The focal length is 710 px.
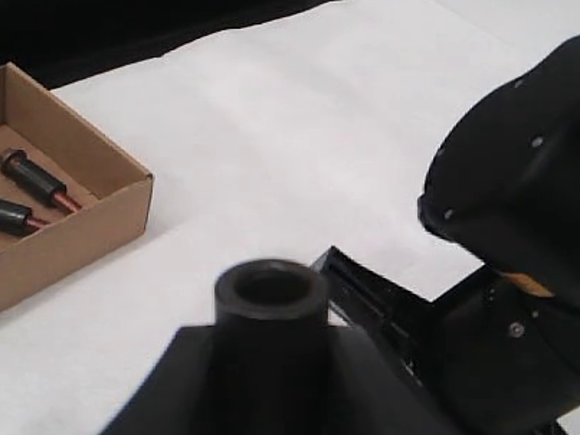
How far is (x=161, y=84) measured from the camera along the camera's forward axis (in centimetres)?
60.0

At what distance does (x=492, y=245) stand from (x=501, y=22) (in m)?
0.665

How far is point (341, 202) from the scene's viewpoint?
21.20 inches

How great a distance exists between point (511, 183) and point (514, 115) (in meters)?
0.026

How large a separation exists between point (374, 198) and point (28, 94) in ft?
0.870

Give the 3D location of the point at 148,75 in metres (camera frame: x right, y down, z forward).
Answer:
(-0.122, -0.123, 0.605)

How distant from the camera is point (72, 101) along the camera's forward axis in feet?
1.815

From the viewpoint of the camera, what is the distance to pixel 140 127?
0.549 metres

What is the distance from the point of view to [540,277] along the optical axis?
0.213 m

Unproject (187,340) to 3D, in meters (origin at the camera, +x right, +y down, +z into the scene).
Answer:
(-0.016, 0.019, 0.108)

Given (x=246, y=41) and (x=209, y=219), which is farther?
(x=246, y=41)

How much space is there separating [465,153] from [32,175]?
324 millimetres

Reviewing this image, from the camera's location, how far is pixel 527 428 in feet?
0.822

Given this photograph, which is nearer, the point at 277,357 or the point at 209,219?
the point at 277,357

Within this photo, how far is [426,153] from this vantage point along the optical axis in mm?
615

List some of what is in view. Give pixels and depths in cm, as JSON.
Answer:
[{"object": "upright black sleeve", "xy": [269, 308], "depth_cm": 10.3}]

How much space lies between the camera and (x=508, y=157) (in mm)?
201

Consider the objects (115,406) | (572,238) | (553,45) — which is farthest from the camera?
(553,45)
